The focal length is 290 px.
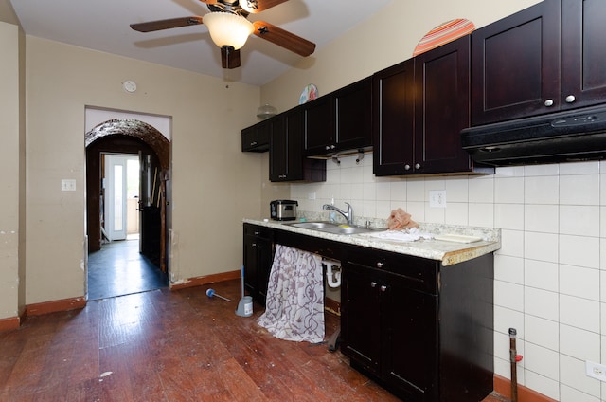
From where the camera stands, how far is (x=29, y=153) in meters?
2.96

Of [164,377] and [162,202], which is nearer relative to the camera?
[164,377]

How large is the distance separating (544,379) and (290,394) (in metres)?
1.45

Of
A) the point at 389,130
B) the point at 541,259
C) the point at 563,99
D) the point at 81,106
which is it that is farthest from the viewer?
the point at 81,106

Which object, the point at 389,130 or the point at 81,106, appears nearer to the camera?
the point at 389,130

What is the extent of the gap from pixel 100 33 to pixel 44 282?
102 inches

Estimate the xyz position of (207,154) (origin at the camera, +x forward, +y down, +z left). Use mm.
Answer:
(3992, -636, 1292)

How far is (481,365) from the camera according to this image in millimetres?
1742

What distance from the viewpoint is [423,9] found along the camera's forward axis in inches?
86.7

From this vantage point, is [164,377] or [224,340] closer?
[164,377]

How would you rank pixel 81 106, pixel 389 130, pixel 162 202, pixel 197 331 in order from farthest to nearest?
pixel 162 202 → pixel 81 106 → pixel 197 331 → pixel 389 130

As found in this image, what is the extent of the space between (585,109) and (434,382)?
142 cm

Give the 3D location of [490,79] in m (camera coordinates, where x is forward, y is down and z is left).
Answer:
(1.54, -0.64, -0.98)

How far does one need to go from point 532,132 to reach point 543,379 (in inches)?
54.9

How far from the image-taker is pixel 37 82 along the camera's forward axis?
300 centimetres

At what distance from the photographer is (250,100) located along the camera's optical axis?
14.2 ft

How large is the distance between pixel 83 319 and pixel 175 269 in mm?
1070

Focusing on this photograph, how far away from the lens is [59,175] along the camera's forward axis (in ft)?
10.2

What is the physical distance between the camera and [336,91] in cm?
254

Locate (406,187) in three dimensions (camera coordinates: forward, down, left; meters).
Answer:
(2.38, -0.11, -0.84)

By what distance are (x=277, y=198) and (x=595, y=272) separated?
10.6ft

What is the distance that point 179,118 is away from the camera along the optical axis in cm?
379

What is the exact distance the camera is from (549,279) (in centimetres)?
163
